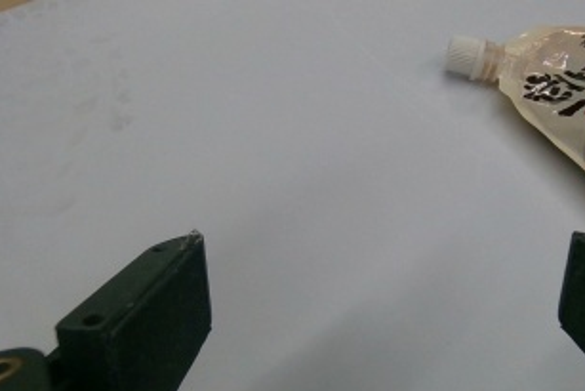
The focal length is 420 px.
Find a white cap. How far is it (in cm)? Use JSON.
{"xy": [475, 54], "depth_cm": 20.6}
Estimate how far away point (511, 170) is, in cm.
18.0
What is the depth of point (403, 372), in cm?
13.5
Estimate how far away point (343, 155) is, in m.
0.193
